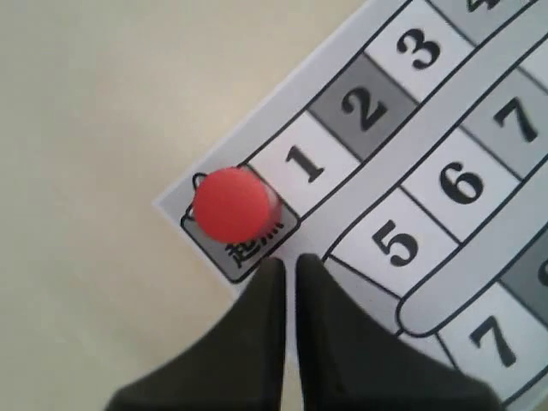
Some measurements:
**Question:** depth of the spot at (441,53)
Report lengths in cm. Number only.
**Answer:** 23.7

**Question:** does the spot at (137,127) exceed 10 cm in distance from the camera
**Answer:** yes

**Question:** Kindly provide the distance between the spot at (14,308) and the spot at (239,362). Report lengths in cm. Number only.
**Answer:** 23.2

